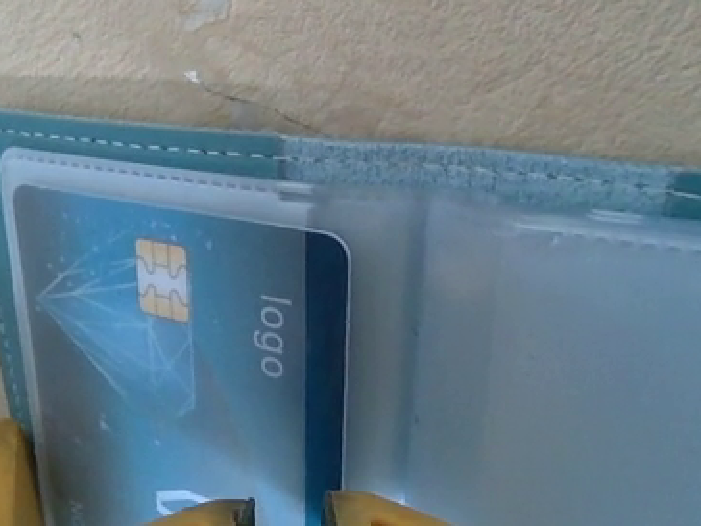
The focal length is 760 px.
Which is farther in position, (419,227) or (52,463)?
(52,463)

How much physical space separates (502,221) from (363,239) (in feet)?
0.051

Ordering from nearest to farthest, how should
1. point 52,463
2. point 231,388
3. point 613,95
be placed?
point 613,95 → point 231,388 → point 52,463

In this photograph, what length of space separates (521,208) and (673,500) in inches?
1.49

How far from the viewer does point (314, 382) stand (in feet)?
0.317

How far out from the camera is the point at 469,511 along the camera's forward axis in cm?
9.6

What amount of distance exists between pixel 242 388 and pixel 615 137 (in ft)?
0.183

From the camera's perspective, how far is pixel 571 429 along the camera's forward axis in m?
0.089

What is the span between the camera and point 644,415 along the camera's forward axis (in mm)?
87

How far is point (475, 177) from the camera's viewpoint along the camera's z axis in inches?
3.29

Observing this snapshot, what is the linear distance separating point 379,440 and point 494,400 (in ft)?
0.052

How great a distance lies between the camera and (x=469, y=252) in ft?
0.281

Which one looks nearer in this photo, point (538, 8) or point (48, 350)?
point (538, 8)

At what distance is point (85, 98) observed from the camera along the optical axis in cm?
10.9

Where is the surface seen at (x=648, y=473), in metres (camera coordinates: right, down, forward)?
(0.034, 0.024, 0.089)

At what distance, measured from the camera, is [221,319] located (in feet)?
0.325

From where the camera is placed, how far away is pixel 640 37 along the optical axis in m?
0.079

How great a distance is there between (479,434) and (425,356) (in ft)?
0.038

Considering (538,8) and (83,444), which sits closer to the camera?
(538,8)

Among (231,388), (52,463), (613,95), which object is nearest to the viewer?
(613,95)

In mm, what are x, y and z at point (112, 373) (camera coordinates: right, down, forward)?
(-36, 16, 110)

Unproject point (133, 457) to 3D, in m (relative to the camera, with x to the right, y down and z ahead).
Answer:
(-0.034, 0.030, 0.114)
